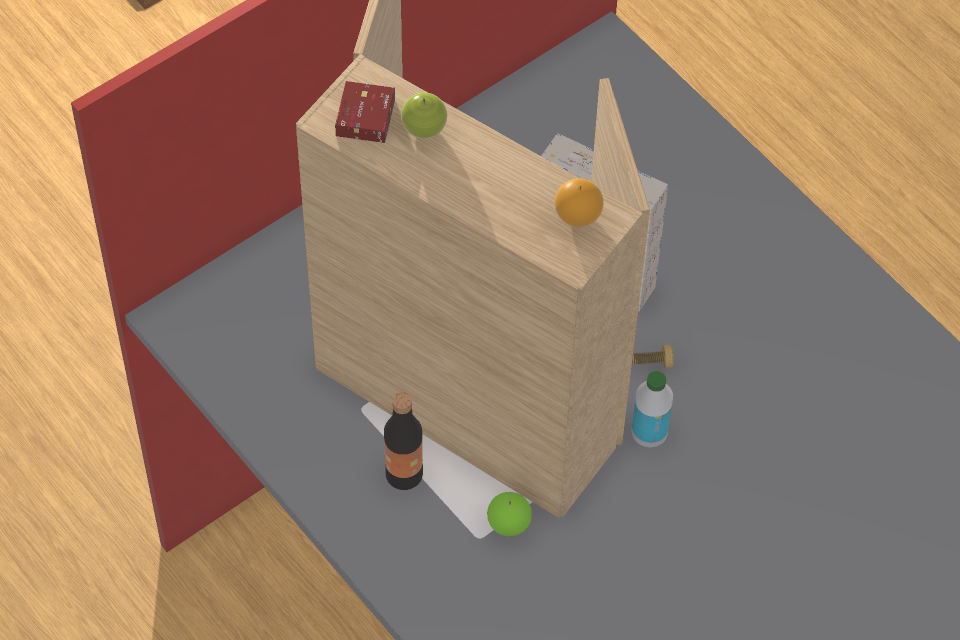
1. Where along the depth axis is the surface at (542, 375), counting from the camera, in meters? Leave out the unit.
3.7
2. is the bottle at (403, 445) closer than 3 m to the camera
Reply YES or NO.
NO
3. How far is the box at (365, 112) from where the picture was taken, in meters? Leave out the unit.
3.6
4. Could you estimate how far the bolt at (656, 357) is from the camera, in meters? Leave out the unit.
4.2
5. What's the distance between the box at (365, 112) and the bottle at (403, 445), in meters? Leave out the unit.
0.6
